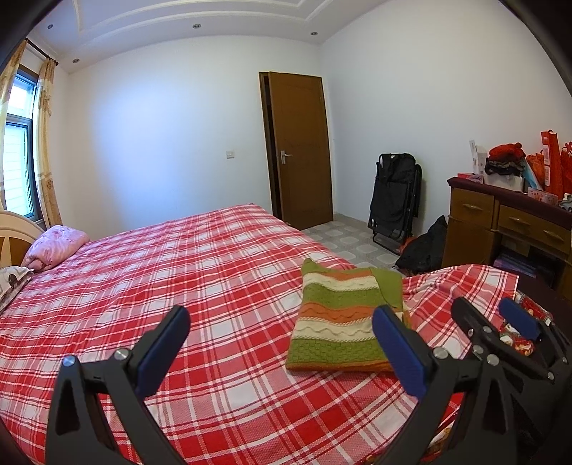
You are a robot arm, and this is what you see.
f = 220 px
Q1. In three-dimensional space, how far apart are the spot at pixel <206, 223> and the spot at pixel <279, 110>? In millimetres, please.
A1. ~1818 mm

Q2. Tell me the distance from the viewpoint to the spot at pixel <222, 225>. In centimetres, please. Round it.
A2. ~108 cm

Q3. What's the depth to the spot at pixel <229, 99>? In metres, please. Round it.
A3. ~2.05 m

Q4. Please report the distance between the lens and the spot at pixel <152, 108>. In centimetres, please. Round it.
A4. ~174 cm

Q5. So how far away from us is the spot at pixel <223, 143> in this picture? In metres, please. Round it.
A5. ~2.21 m

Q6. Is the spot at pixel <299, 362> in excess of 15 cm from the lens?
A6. Yes

